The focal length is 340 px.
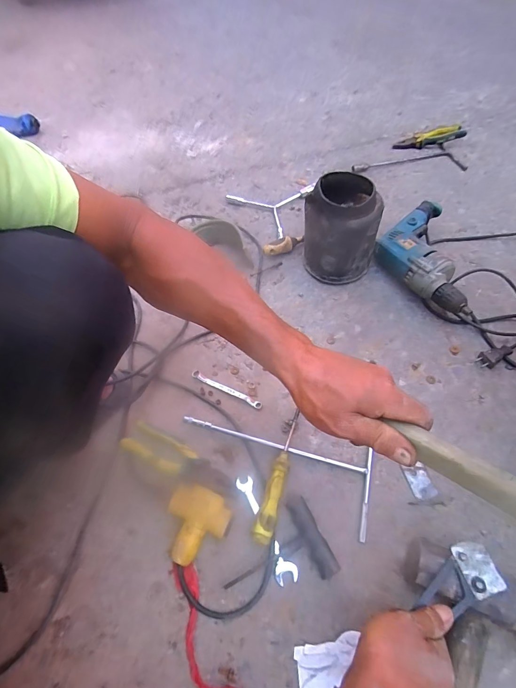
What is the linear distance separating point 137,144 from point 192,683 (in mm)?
1415

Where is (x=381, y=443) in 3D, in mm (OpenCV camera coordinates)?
(101, 82, 274)

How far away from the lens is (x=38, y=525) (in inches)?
18.64

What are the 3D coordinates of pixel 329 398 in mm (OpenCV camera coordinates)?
(60, 46, 283)

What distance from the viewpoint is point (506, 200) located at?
2.716ft

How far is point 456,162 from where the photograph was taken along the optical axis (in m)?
0.915

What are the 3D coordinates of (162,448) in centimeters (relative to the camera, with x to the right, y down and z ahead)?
(-15.1, 16.6, 53.3)

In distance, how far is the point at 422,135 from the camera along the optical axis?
976 millimetres

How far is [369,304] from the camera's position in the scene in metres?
0.666

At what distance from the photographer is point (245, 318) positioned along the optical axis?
1.045 ft

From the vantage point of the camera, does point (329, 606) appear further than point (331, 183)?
No

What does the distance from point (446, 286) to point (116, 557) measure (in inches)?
26.16

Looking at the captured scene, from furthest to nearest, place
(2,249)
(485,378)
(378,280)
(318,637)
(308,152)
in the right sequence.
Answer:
(308,152) > (378,280) > (485,378) > (318,637) > (2,249)

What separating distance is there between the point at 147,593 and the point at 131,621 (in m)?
0.031

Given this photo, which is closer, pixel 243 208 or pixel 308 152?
pixel 243 208

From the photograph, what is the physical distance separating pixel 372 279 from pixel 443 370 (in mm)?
238

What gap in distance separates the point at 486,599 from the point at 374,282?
531mm

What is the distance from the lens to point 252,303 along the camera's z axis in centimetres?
32.5

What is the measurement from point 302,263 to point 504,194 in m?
0.563

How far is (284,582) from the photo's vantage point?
1.375ft

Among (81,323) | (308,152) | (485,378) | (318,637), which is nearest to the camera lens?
(81,323)

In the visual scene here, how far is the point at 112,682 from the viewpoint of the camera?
37.4 centimetres

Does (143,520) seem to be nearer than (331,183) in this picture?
Yes
